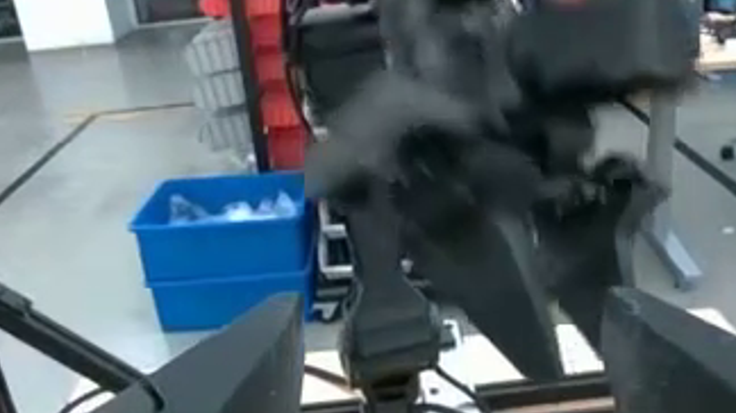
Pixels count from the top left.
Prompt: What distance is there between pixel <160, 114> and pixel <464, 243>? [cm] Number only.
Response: 487.2

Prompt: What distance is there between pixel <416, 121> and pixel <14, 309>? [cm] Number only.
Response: 50.0

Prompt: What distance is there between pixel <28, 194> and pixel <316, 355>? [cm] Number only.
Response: 339.2

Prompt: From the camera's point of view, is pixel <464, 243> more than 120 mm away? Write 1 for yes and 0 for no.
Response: 1

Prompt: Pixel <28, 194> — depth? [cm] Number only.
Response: 379.3

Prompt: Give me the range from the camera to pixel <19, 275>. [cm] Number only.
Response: 294.4

